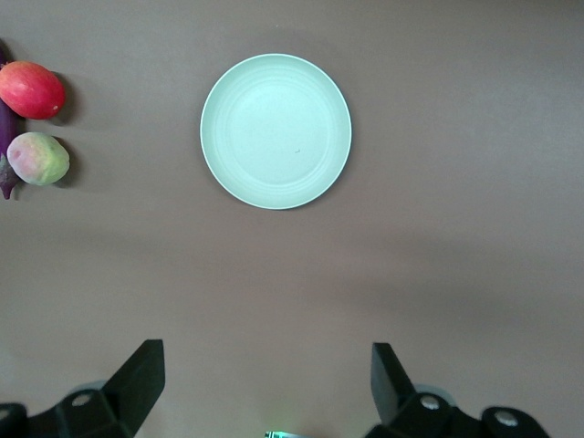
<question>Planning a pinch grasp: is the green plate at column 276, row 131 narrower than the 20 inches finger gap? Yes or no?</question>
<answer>Yes</answer>
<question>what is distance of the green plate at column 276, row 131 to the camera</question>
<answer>Approx. 21.4 inches</answer>
